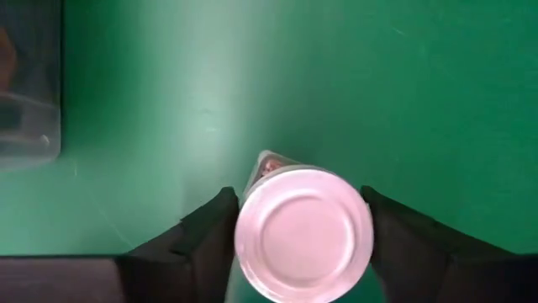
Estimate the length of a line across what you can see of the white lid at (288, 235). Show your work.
Real size ≈ 4.3 cm
Edges: (235, 235), (372, 235)
Size in pixels = 372 − 235 = 137 px
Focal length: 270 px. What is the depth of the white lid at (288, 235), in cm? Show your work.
Depth = focal length × real size / size in pixels = 270 × 4.3 / 137 = 8.5 cm
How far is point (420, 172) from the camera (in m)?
0.201
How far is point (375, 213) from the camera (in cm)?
8.7
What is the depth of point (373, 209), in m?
0.088
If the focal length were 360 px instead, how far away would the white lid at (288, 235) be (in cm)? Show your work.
Depth = focal length × real size / size in pixels = 360 × 4.3 / 137 = 11.3 cm
